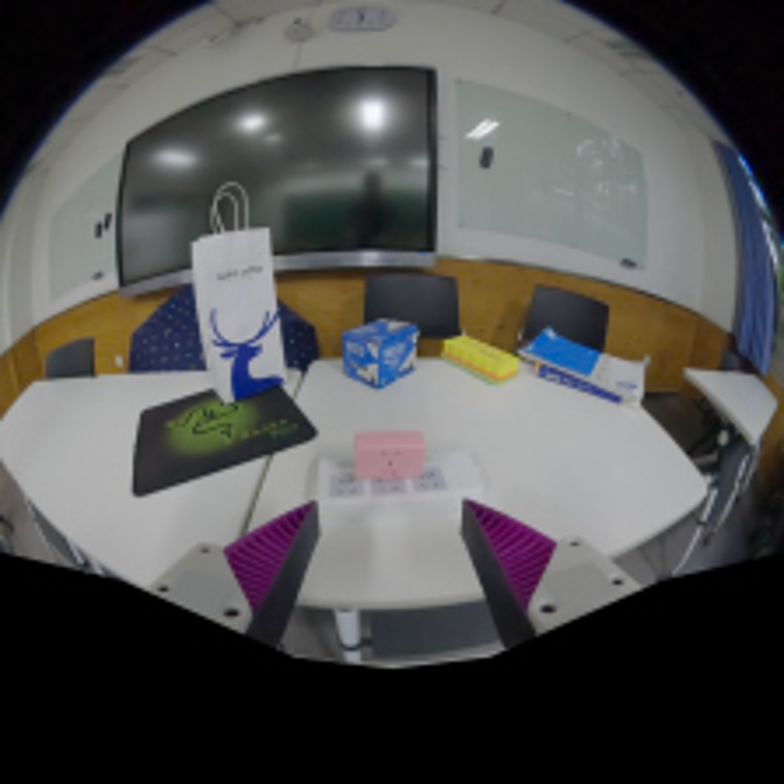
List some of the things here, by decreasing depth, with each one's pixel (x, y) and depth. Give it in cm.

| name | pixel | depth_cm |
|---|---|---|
| black chair | [428, 302] | 133.2 |
| black chair | [575, 316] | 128.6 |
| yellow sponge pack | [488, 362] | 57.3 |
| blue cardboard box | [383, 351] | 51.4 |
| white paper bag | [232, 271] | 40.9 |
| black mouse pad | [197, 435] | 40.2 |
| white power strip | [453, 474] | 32.6 |
| pink power adapter | [376, 453] | 28.5 |

